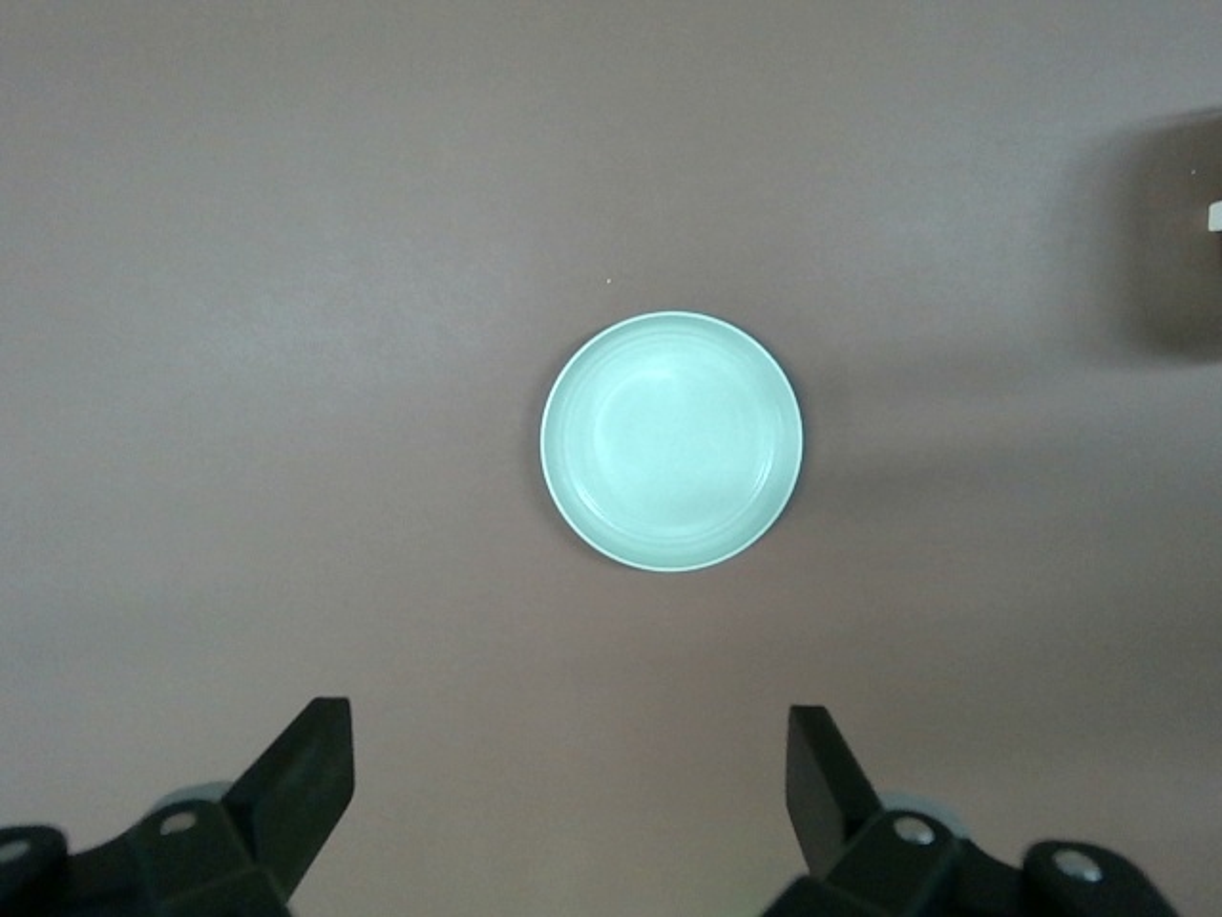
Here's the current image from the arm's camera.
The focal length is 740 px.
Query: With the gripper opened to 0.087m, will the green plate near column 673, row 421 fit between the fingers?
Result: No
